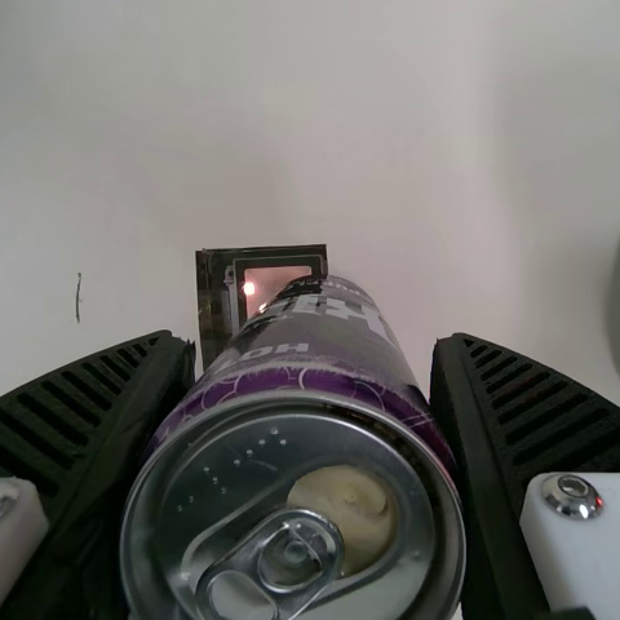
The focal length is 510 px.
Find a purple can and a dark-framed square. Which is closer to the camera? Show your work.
Purple can: pixel (296, 446), depth ≈ 8.3 cm
Dark-framed square: pixel (273, 278), depth ≈ 22.7 cm
Compare the depths: 8.3 < 22.7
Answer: purple can
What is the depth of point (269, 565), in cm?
8.1
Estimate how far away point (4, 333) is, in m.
0.232
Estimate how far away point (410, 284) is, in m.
0.227
